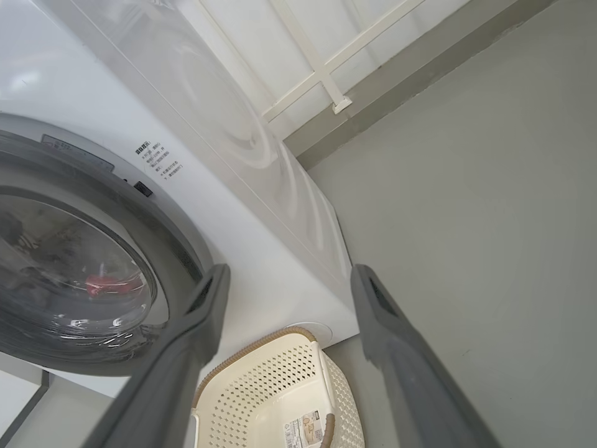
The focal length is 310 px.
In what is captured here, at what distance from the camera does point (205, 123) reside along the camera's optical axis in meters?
0.402

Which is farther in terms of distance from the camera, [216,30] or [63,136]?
[216,30]

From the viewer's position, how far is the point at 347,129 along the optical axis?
1071 mm

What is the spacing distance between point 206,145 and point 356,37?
0.925m

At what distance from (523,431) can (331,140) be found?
2.973 feet

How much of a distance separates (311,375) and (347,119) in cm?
81.5

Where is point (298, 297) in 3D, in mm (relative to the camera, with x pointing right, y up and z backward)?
(-1, -119, -493)

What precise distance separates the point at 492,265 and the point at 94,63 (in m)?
0.615

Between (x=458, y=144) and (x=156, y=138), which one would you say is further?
(x=458, y=144)

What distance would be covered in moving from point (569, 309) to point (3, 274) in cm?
84.2

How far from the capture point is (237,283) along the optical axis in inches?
18.15

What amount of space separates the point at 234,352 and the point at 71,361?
0.281 m

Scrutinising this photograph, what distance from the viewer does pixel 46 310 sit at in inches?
19.41

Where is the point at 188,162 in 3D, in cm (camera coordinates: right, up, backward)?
(-12.4, 6.9, -33.6)

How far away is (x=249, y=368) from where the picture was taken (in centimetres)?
57.2

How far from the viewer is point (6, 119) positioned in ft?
0.952

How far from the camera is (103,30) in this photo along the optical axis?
305mm

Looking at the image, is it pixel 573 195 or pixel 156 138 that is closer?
pixel 156 138

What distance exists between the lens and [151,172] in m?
0.338

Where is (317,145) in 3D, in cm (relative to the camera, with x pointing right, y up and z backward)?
(6.4, 27.4, -107.7)

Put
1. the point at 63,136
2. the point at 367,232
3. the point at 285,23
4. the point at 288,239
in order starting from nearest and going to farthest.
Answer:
the point at 63,136 < the point at 288,239 < the point at 367,232 < the point at 285,23

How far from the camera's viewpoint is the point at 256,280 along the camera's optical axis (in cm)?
46.1

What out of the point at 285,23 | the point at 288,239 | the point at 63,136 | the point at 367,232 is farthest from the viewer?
the point at 285,23
